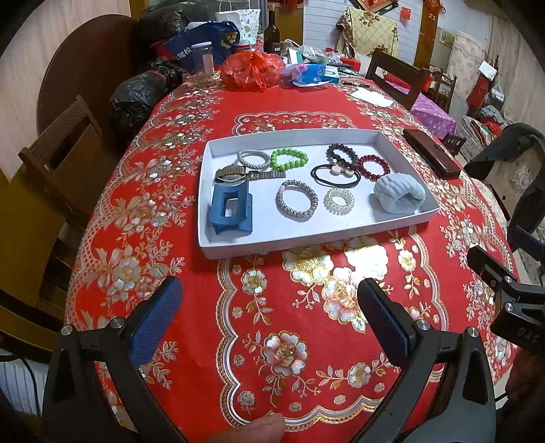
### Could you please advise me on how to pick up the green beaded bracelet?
Gently, by one side of the loop.

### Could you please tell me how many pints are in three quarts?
There are six pints in three quarts.

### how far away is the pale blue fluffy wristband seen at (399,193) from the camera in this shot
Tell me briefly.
It's 0.238 m away.

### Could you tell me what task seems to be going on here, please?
The robot seems to be sorting or picking up wrist accessories on a table.

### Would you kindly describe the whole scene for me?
A table with a red floral cloth stands in a cluttered room, with a white tray of bracelets and other accessories on it. Bags and other household items are piled at the far end, with wooden chairs around the table. Black robotic parts reach in from the bottom and right of the view.

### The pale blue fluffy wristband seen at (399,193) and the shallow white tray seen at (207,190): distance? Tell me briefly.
Roughly 0.267 m in a straight line.

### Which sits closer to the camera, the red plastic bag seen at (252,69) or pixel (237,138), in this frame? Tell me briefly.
Pixel (237,138) is closer to the camera.

